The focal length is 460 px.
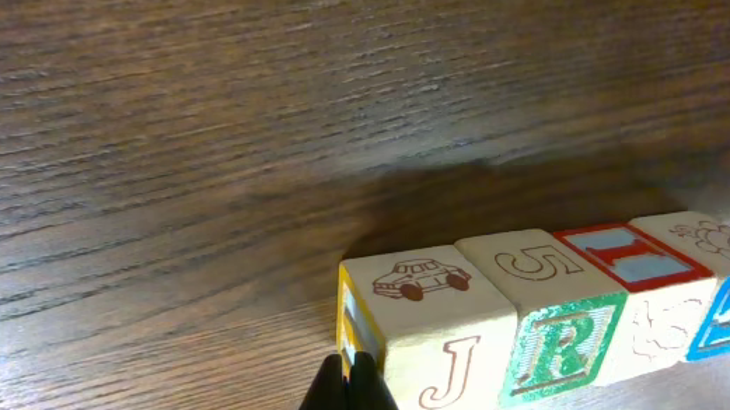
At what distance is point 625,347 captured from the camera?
11.2 cm

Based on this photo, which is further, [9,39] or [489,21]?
[489,21]

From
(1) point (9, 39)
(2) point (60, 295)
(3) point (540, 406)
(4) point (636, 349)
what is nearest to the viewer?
(1) point (9, 39)

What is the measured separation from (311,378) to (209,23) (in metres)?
0.093

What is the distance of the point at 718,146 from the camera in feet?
0.454

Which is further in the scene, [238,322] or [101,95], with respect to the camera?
[238,322]

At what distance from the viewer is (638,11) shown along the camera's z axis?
0.109m

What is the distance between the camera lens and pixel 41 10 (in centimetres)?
7.1

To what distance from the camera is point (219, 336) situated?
0.356ft

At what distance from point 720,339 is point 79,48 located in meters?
0.167

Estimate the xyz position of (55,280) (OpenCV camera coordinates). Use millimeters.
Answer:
(-63, 15, 90)

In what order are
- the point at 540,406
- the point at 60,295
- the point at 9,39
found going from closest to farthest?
the point at 9,39 < the point at 60,295 < the point at 540,406

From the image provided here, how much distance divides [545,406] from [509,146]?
114 millimetres

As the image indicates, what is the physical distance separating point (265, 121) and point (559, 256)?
79mm

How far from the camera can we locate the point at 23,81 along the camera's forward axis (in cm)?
7.4

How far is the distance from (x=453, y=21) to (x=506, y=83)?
0.79 inches

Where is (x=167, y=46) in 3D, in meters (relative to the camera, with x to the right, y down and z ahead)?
(-0.035, -0.028, 0.079)

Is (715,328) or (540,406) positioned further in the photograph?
(540,406)

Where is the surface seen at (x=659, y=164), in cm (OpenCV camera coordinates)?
(8.5, -1.2, 13.4)

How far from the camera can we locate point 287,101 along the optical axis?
0.090 metres

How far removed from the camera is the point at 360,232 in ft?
0.358

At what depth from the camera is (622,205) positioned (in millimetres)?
136
